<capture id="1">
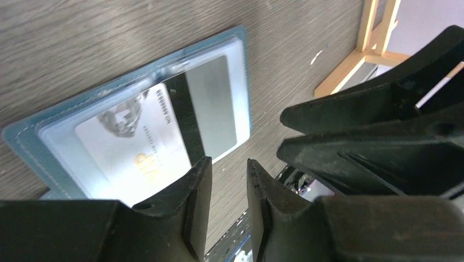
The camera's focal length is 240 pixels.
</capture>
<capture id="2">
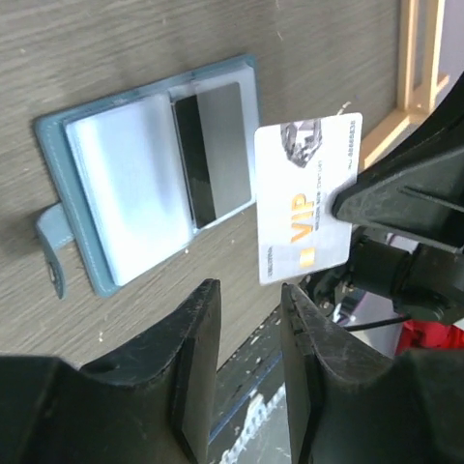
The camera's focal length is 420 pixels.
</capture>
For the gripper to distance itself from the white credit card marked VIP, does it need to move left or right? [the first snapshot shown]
Right.

